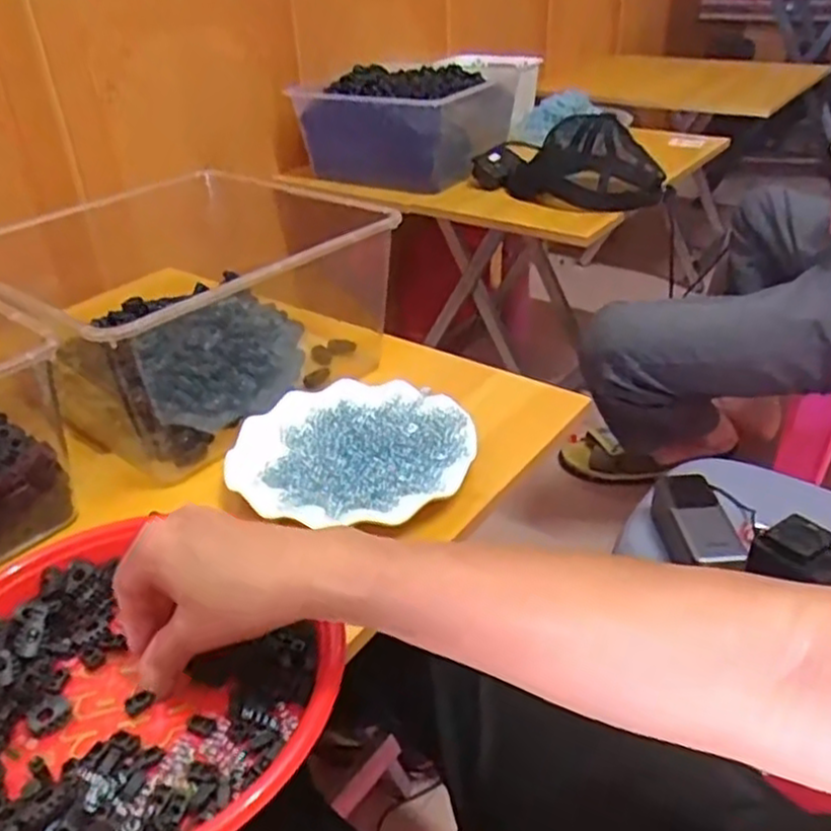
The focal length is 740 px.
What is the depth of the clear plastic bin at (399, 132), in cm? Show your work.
Edges: (293, 108), (542, 60)
Actual span ≈ 41.9 cm
Span in pixels = √((542 − 293)² + (108 − 60)²) = 254 px
Depth = focal length × actual span ÷ span in pixels = 740 × 41.9 ÷ 254 = 122.1 cm
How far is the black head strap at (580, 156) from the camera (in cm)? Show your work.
Edges: (472, 174), (665, 174)
Actual span ≈ 28.8 cm
Span in pixels = 665 − 472 = 193 px
Depth = focal length × actual span ÷ span in pixels = 740 × 28.8 ÷ 193 = 110.4 cm
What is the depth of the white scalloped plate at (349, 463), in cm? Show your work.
Edges: (226, 453), (477, 453)
Actual span ≈ 19.5 cm
Span in pixels = 477 − 226 = 251 px
Depth = focal length × actual span ÷ span in pixels = 740 × 19.5 ÷ 251 = 57.5 cm
